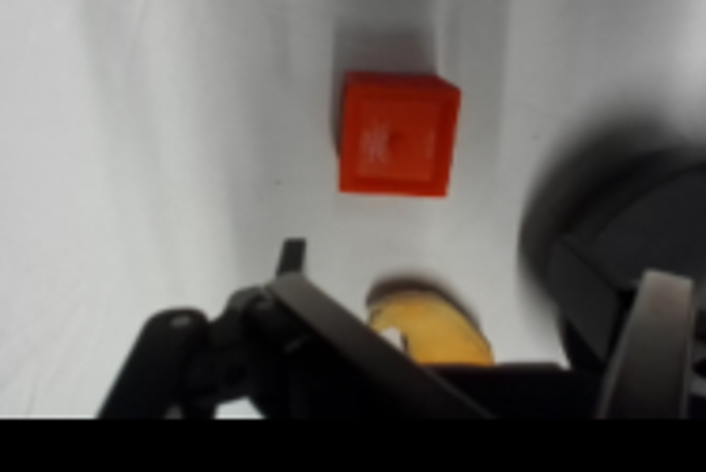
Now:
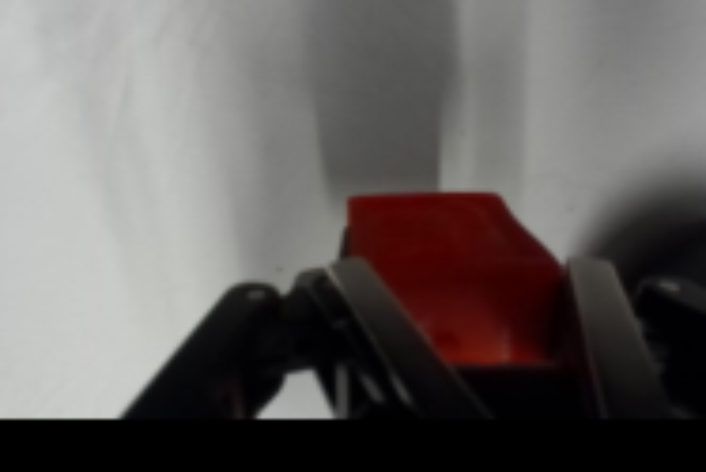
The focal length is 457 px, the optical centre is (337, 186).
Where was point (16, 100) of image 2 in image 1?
[41, 15]
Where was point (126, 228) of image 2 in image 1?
[141, 140]
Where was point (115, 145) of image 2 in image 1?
[132, 62]
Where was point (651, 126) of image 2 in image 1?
[611, 62]
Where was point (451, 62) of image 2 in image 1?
out of view
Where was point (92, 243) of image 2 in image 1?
[109, 153]
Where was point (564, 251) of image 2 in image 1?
[529, 173]
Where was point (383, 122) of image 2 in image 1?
[376, 50]
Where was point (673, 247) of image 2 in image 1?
[623, 172]
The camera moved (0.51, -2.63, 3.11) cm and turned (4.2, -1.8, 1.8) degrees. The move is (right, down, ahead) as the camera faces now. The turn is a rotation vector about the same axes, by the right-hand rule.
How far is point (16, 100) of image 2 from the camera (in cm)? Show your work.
In image 1: (41, 15)
Lens distortion: small
Corrected for the turn = (41, 15) rotated by (-4.2, 1.8, -1.8) degrees = (63, 64)
Disparity in x = 63 − 16 = 47 px
Pixels from centre = 63 − 337 = -274 px
Depth = (focal length × move right − pixels from centre × move ahead) ÷ disparity = (457 × 0.51 − (-274) × 3.11) ÷ 47 = (233.07 − (-852.14)) ÷ 47 = 1085.21 ÷ 47 = 23.1 cm
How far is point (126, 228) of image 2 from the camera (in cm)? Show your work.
In image 1: (141, 140)
Lens distortion: small
Corrected for the turn = (141, 140) rotated by (-4.2, 1.8, -1.8) degrees = (158, 180)
Disparity in y = 180 − 228 = -48 px
Pixels from centre = 180 − 186 = -6 px
Depth = (focal length × move down − pixels from centre × move ahead) ÷ disparity = (457 × (-2.63) − (-6) × 3.11) ÷ (-48) = (-1201.91 − (-18.66)) ÷ (-48) = -1183.25 ÷ (-48) = 24.7 cm
